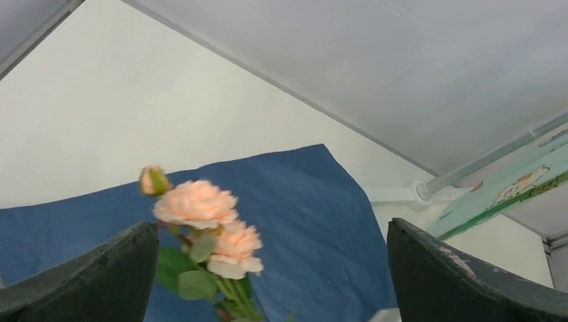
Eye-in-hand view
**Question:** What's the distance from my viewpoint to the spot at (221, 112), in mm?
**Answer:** 677 mm

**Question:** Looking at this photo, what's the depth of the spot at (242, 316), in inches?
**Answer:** 13.2 in

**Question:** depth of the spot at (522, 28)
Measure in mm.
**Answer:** 649 mm

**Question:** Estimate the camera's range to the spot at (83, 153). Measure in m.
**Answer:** 0.518 m

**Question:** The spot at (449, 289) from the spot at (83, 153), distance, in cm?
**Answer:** 52.5 cm

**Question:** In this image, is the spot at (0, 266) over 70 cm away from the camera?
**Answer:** no

